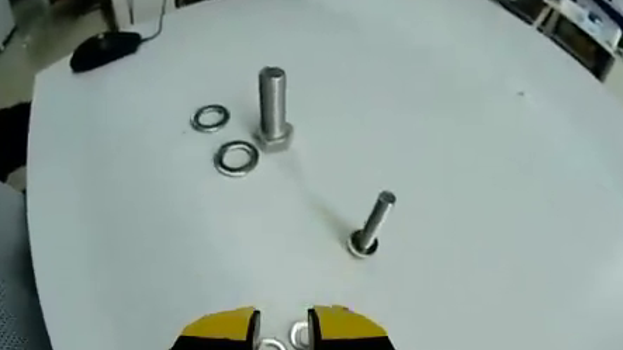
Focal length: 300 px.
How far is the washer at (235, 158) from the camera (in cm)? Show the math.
True size ≈ 3.4 cm
Endpoints: (214, 158), (258, 158)
Size in pixels = 258 - 214 = 44 px
Depth = focal length · true size / size in pixels = 300 · 3.4 / 44 = 23.2 cm
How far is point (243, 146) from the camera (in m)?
0.239
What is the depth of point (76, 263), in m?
0.176
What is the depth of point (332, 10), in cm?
43.1
